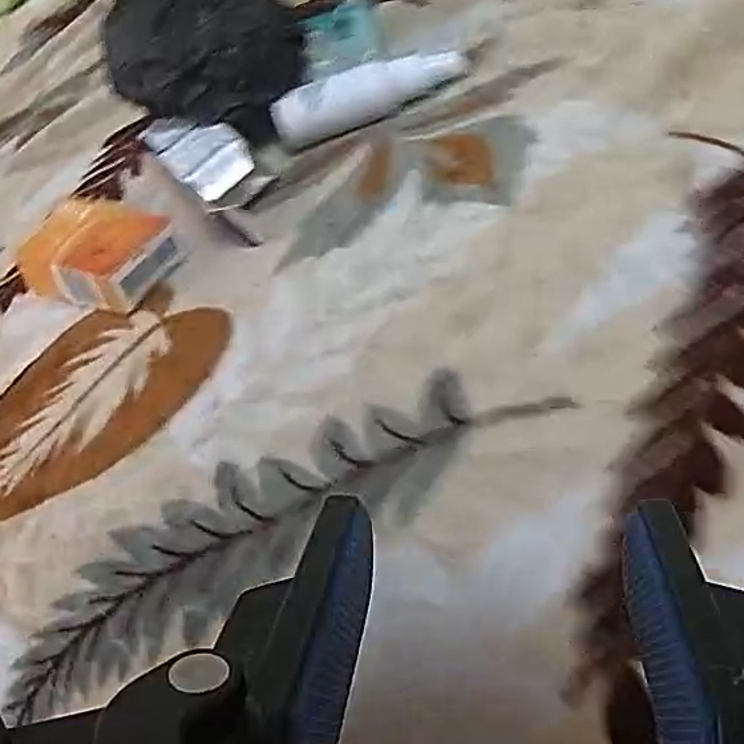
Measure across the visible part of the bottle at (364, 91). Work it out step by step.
True size ~ 10.1 cm
Edge pixels: (275, 127), (461, 53)
Size in pixels = sqrt((461 - 275)**2 + (127 - 53)**2) = 200 px
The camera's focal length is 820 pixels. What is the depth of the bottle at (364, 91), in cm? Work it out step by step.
Depth = focal length * true size / size in pixels = 820 * 10.1 / 200 = 41.4 cm
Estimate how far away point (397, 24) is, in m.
0.467
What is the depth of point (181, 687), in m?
0.074
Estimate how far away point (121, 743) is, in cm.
6.4
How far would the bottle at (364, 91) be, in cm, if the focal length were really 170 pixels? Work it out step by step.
Depth = focal length * true size / size in pixels = 170 * 10.1 / 200 = 8.6 cm
